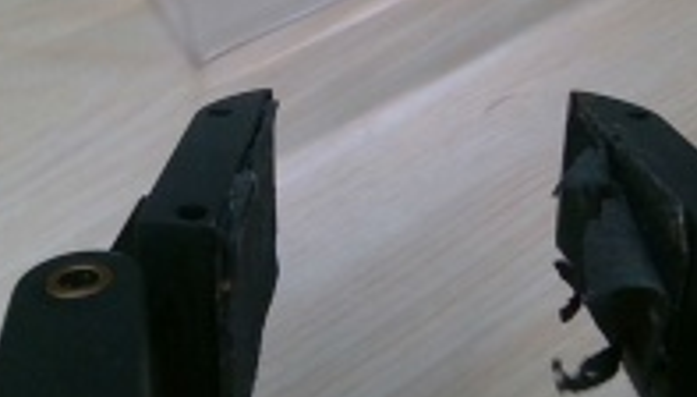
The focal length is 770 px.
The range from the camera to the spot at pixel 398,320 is 0.154 meters.
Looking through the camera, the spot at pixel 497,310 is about 0.155 meters away.
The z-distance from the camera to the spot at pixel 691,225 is 0.074 meters.
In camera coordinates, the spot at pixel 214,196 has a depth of 0.078 meters.
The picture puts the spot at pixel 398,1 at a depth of 0.195 meters.
